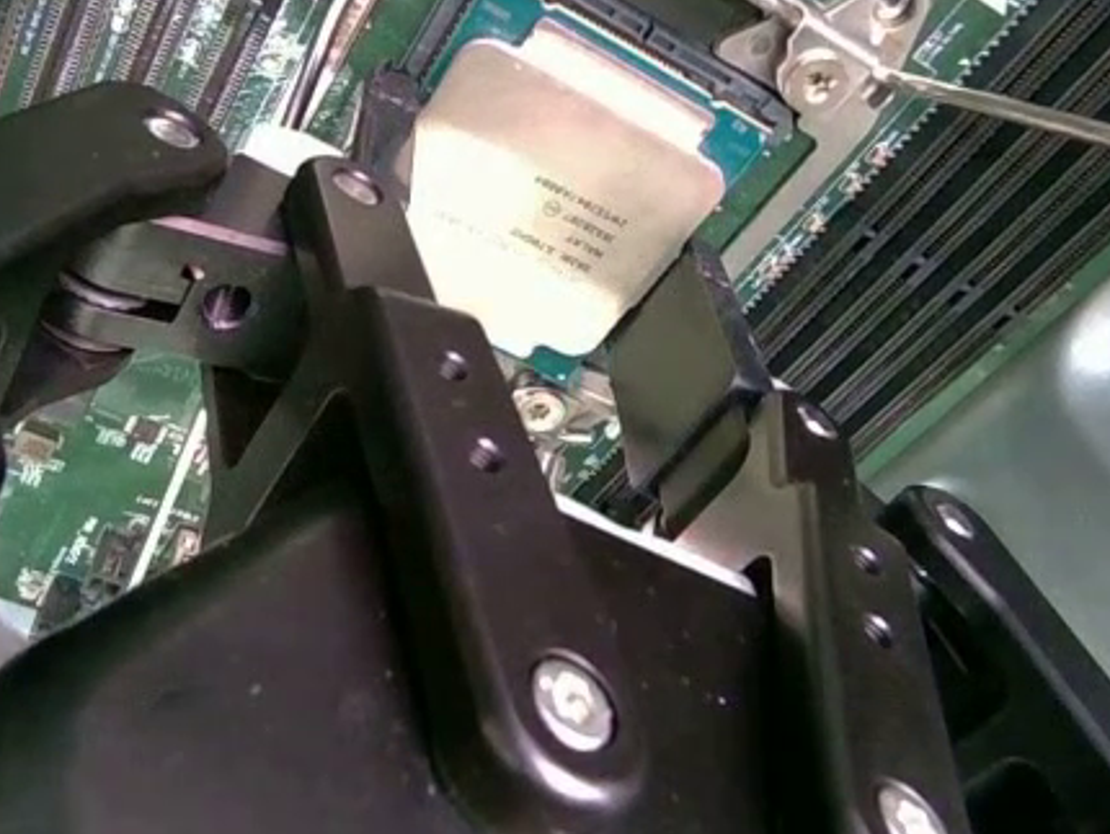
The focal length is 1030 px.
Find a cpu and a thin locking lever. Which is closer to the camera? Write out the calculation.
Cpu: pixel (558, 187), depth ≈ 14.4 cm
Thin locking lever: pixel (1085, 132), depth ≈ 11.0 cm
Comparison: 11.0 < 14.4
Closer to the camera: thin locking lever
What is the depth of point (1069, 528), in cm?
15.5
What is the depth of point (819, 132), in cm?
14.5
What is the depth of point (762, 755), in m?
0.08
